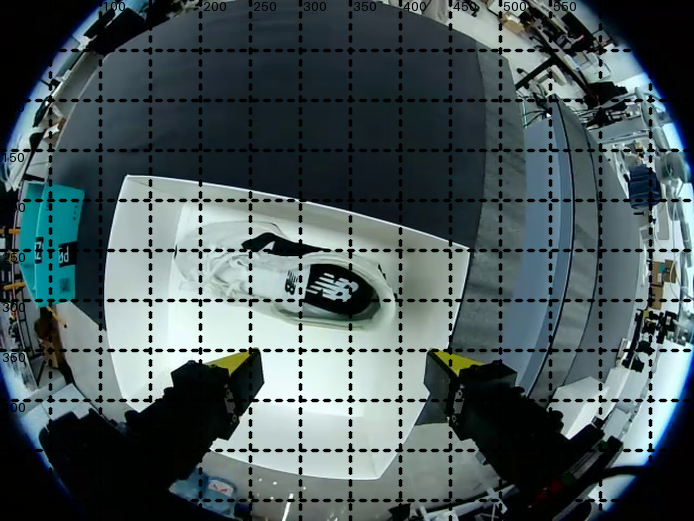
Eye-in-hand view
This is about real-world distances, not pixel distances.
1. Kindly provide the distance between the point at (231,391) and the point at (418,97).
about 462 millimeters
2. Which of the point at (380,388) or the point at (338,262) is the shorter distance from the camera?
the point at (338,262)
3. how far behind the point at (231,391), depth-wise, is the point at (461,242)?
about 269 millimeters
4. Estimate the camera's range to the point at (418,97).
about 315 millimeters
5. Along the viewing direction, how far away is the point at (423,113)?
about 318 millimeters
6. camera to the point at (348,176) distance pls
about 314 millimeters
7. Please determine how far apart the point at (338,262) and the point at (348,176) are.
about 148 millimeters
